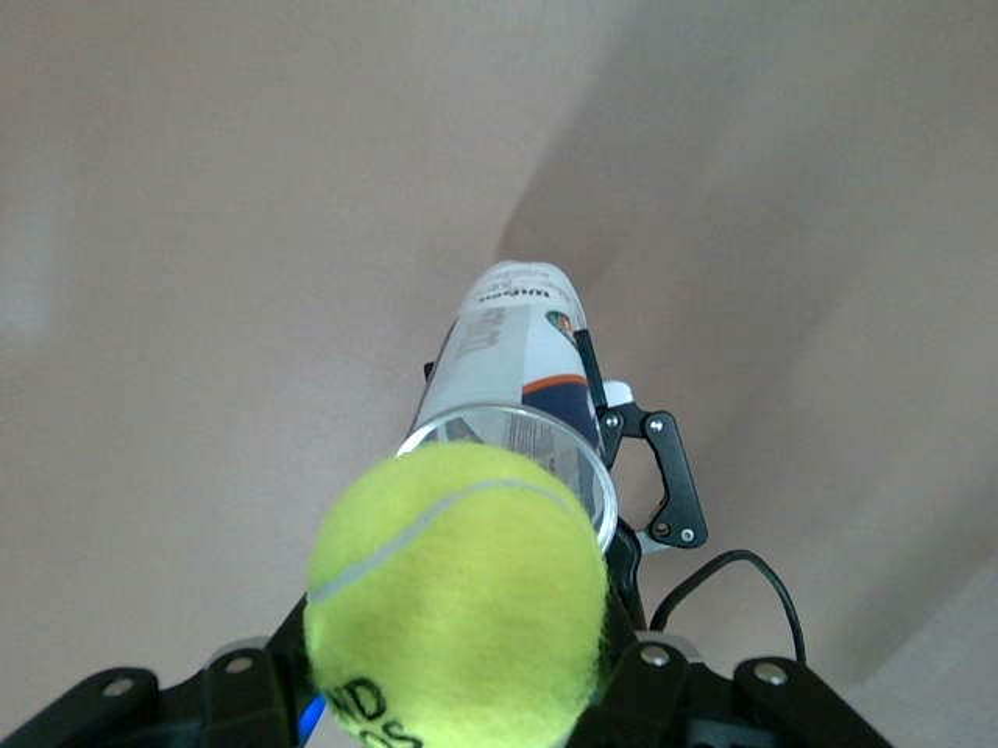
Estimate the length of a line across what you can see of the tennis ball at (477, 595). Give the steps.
Physical size ≈ 5.6 cm
Opposite edges: (309, 595), (605, 595)
Size in pixels = 605 - 309 = 296 px
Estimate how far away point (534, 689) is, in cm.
10.2
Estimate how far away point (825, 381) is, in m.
0.433
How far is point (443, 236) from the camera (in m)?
0.402
